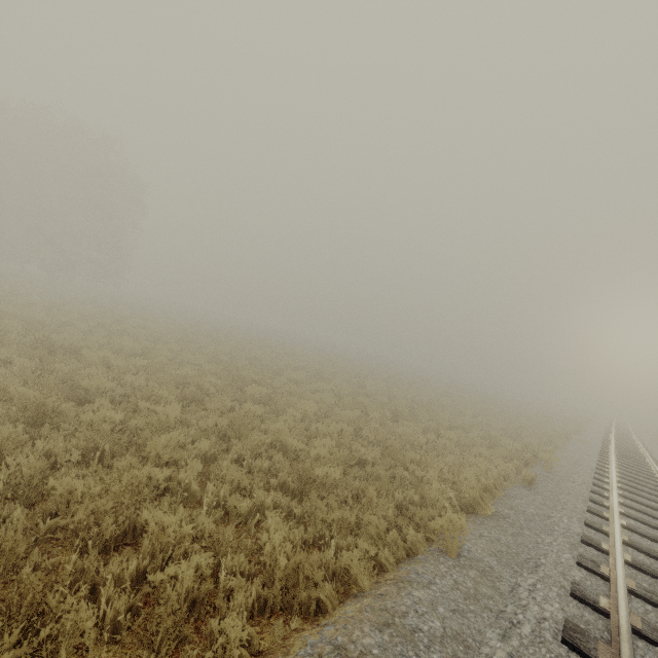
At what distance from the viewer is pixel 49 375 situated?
8133 millimetres

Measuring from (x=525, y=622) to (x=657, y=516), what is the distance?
787 centimetres

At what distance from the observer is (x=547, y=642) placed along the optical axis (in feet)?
11.0

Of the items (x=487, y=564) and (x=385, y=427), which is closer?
(x=487, y=564)

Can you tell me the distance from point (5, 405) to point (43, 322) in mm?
9935

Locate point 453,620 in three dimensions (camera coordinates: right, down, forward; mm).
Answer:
(1326, 3094, 3492)

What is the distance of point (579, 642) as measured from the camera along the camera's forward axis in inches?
133

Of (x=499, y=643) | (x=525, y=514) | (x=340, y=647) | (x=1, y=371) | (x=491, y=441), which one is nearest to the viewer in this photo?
(x=340, y=647)

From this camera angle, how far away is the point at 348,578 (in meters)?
3.99

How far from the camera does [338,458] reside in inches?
294

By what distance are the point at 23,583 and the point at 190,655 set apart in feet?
5.17

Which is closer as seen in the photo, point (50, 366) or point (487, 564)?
point (487, 564)

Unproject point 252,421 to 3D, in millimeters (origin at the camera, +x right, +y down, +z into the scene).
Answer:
(-1862, 2237, 8000)

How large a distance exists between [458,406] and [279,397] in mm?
14584

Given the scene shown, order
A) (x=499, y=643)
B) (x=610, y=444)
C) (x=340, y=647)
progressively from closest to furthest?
(x=340, y=647) → (x=499, y=643) → (x=610, y=444)

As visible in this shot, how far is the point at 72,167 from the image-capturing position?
3309 cm

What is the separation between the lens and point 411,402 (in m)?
18.5

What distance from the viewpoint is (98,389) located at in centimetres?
766

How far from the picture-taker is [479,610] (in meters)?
3.74

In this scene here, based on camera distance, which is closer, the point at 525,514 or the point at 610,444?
the point at 525,514
